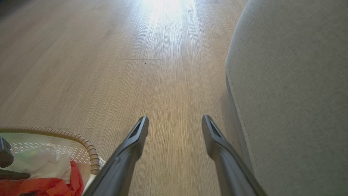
Question: Is the gap between the camera and the surface at x=172, y=150 smaller than 22 cm?
(A) No
(B) Yes
Answer: A

Question: whether the surface at x=313, y=160 is farther from the viewer than the grey seat at x=293, y=95
(A) No
(B) Yes
Answer: A

Question: Tell me whether the surface at x=128, y=107 is closer to the camera than the surface at x=282, y=133.
(A) No
(B) Yes
Answer: A

